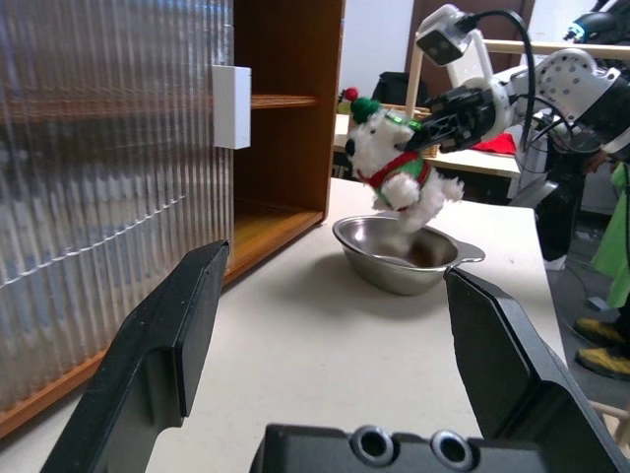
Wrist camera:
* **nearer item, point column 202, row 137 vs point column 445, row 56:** point column 202, row 137
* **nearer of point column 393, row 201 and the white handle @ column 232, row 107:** the white handle @ column 232, row 107
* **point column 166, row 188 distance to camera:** 0.257 m
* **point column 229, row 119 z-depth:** 0.275 m
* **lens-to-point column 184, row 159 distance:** 0.265 m
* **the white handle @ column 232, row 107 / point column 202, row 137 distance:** 0.030 m
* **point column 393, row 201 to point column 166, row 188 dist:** 0.206 m
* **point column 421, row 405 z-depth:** 0.249 m
